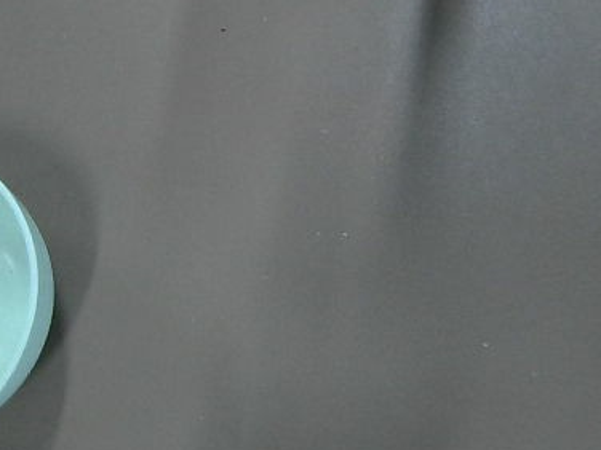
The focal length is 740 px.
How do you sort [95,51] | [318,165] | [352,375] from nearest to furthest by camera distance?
[352,375] → [318,165] → [95,51]

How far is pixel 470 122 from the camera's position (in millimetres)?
356

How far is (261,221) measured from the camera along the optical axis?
0.360m

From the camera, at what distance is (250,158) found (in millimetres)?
368

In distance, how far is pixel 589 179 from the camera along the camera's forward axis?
1.120 feet

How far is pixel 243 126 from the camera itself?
37.2 cm

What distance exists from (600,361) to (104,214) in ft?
0.803

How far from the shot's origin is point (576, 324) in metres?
0.328

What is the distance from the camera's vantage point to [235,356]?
34.7 cm

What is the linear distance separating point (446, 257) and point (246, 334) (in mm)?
100

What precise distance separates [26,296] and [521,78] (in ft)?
0.860

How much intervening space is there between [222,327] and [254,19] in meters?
0.159

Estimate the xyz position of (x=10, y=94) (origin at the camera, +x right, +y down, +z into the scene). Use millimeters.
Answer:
(-151, -68, 394)

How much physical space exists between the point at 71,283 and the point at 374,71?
0.599 feet

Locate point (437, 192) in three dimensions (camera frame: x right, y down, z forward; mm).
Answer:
(65, -16, 351)

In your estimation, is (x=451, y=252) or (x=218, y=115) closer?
(x=451, y=252)

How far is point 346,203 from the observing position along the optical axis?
0.356 meters

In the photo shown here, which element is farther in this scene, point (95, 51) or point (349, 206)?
point (95, 51)

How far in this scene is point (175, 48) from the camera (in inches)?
15.23

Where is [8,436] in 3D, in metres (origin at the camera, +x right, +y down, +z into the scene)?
(-0.137, 0.100, 0.353)

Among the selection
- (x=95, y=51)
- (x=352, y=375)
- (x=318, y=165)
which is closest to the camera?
(x=352, y=375)

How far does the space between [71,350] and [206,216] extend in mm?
91

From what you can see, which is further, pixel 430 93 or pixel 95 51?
pixel 95 51
